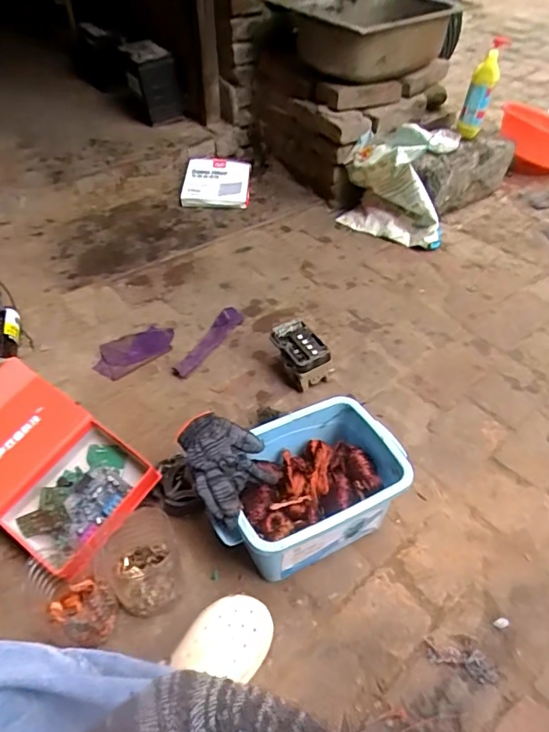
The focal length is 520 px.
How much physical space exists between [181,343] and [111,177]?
684 millimetres

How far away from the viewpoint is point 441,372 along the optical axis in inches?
42.09

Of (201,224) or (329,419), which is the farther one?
(201,224)

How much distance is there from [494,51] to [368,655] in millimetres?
1347

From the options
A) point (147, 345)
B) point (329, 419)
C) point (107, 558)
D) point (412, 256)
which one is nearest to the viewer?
point (107, 558)

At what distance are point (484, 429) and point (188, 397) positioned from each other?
577mm

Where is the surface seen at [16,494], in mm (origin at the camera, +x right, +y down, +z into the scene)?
(-416, 207, 838)

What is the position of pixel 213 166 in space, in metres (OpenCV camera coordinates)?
(-0.181, -0.594, 1.559)

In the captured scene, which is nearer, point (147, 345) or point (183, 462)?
point (183, 462)

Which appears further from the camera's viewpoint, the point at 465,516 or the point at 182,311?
the point at 182,311

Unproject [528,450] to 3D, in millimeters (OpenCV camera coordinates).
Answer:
(460, 153, 932)

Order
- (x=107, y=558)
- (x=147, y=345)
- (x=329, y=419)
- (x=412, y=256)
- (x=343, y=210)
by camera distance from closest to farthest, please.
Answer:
(x=107, y=558), (x=329, y=419), (x=147, y=345), (x=412, y=256), (x=343, y=210)

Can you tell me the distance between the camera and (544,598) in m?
0.760

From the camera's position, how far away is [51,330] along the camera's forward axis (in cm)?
120.1

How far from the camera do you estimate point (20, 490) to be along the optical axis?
0.837 metres

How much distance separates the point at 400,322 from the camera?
3.856 ft

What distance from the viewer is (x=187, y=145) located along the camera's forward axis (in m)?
1.557

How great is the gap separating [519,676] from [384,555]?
0.233 meters

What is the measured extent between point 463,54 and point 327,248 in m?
1.544

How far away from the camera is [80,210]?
1.533m

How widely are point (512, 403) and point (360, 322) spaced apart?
1.207 ft

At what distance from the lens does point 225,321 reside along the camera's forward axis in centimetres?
118.7

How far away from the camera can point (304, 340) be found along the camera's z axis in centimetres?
103.6
